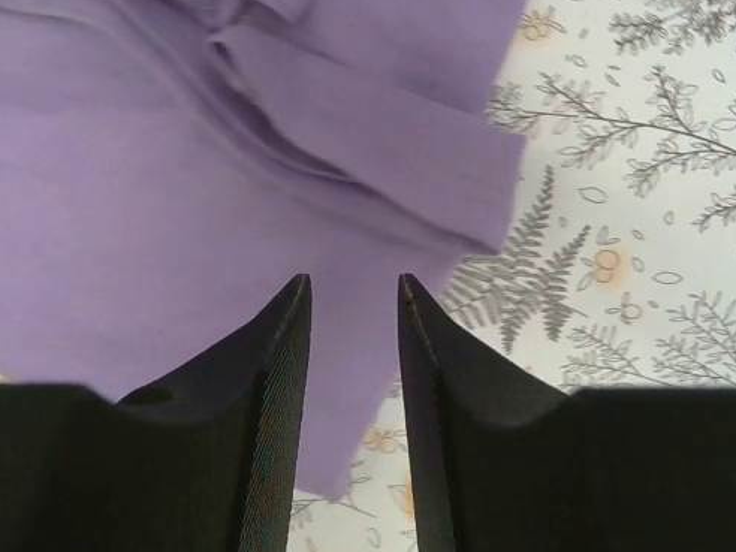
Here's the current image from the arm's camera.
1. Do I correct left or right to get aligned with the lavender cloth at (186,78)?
Left, no doubt.
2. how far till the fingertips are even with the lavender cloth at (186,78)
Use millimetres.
About 83 millimetres along the axis.
